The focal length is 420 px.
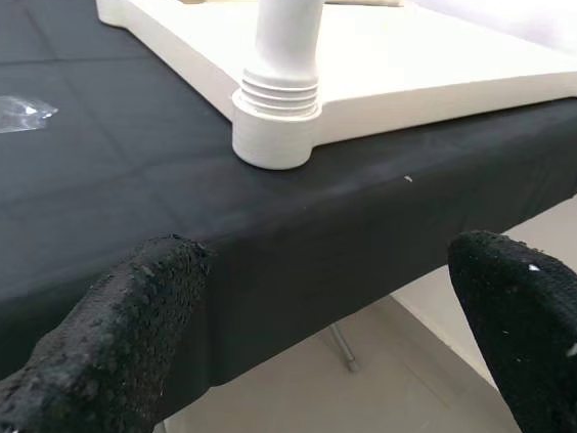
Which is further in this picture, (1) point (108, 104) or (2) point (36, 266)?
(1) point (108, 104)

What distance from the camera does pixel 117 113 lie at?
266 millimetres

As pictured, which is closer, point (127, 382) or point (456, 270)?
point (127, 382)

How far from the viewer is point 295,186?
0.762 ft

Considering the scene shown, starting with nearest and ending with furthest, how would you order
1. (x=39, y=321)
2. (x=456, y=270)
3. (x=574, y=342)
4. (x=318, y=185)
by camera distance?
(x=574, y=342)
(x=456, y=270)
(x=39, y=321)
(x=318, y=185)

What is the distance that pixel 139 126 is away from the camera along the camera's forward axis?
0.26 m

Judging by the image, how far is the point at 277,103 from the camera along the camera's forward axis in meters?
0.22

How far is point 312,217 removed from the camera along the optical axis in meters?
0.22

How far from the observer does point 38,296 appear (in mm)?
151

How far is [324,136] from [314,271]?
87 millimetres

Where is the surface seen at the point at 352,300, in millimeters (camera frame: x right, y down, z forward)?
(42, 55, 275)

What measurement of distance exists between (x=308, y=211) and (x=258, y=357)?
0.09 meters

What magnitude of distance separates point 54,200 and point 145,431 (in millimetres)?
151

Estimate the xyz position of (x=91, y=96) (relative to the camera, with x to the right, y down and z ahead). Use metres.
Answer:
(-0.131, -0.080, 0.278)

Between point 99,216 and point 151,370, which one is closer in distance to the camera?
point 151,370

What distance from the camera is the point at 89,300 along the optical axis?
0.07m

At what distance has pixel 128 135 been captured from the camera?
0.807 feet

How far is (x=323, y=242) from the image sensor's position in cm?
23.1

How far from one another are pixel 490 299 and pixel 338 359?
2.814ft

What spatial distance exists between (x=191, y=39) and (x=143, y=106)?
7.2 centimetres

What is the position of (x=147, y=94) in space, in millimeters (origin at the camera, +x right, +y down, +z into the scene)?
(-99, -86, 294)

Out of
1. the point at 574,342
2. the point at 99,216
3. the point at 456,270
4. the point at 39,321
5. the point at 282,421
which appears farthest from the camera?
the point at 282,421

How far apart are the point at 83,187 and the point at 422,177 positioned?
0.647 feet
